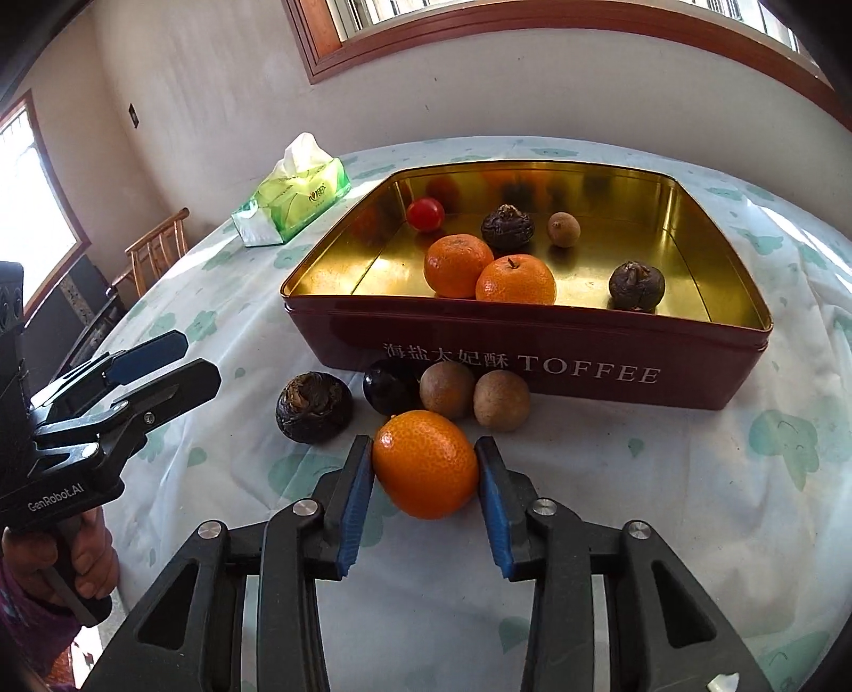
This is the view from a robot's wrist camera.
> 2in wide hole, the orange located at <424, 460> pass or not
yes
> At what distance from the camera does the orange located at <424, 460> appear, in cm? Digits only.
10.0
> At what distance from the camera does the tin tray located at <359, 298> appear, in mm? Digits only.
132
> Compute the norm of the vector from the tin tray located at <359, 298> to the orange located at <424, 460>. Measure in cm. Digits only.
7.0
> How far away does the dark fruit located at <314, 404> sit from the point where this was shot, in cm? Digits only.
13.9
